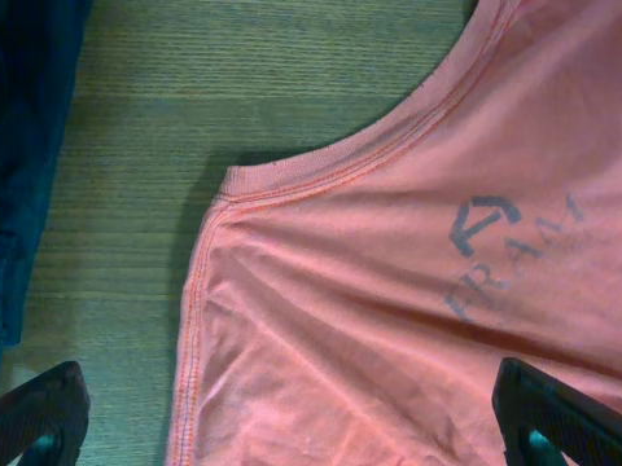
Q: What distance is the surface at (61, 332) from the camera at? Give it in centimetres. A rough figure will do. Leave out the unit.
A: 21
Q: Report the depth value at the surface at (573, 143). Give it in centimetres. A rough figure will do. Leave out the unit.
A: 25
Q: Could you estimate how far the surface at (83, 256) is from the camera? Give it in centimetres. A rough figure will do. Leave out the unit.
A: 21
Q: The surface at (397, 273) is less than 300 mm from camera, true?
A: Yes
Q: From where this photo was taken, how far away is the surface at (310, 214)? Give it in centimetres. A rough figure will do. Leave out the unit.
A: 22
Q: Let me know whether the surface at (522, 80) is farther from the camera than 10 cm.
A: Yes
